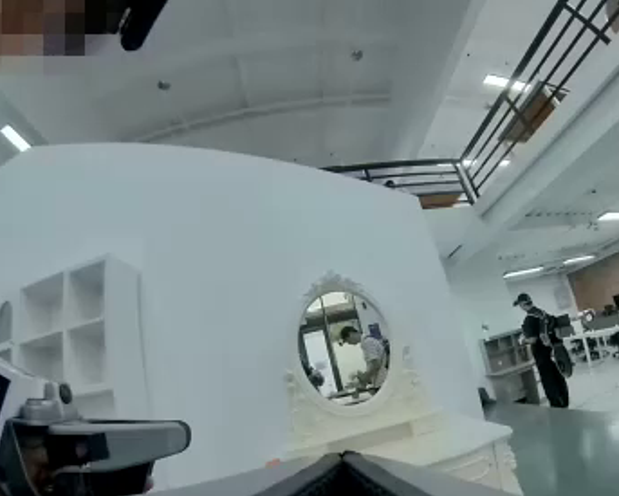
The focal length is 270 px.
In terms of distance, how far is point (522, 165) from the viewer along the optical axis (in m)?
2.368

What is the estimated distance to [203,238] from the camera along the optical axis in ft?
4.940

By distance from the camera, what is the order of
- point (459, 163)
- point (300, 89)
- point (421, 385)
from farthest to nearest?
point (300, 89), point (459, 163), point (421, 385)

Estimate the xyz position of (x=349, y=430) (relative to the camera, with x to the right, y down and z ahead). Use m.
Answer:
(0.164, 0.806, 1.025)

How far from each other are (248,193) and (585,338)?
658.4cm

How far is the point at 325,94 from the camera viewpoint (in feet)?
16.522

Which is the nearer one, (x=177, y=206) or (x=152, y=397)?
(x=152, y=397)

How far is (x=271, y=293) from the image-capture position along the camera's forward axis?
1.361 meters

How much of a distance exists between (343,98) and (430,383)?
5.321 meters

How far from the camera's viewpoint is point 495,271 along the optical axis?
14.111 ft

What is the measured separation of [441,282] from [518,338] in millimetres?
3684

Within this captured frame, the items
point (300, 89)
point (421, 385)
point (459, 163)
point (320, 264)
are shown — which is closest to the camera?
point (421, 385)

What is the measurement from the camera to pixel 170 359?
1225 mm

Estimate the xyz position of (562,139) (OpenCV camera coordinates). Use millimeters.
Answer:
(2204, -1132, 1881)

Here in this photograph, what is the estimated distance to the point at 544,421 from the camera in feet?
5.954

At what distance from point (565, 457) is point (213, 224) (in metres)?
2.859

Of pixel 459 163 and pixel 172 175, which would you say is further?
pixel 459 163

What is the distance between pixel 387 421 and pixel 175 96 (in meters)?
5.792

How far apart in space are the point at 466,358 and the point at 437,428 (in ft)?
1.450

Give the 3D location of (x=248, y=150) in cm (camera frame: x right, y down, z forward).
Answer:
(-136.2, -217.5, 613.6)

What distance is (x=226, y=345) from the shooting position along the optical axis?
49.36 inches

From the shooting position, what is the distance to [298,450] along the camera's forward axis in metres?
0.993
